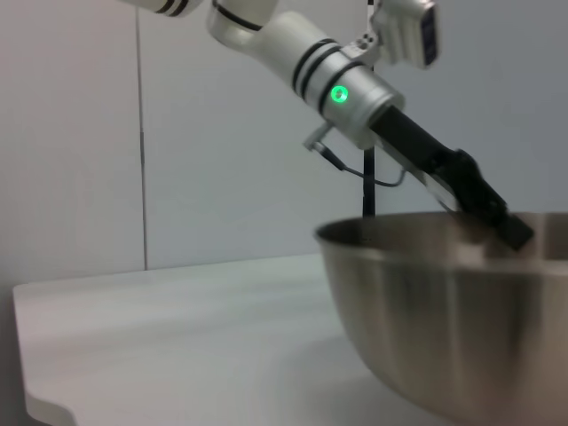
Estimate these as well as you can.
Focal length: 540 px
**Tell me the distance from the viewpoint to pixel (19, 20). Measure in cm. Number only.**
69.3

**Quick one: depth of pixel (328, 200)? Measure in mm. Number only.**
970

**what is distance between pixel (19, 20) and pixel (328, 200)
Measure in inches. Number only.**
21.5

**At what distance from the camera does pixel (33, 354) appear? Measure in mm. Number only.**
468

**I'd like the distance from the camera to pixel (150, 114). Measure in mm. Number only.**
792

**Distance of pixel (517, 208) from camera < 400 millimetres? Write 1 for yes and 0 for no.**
0

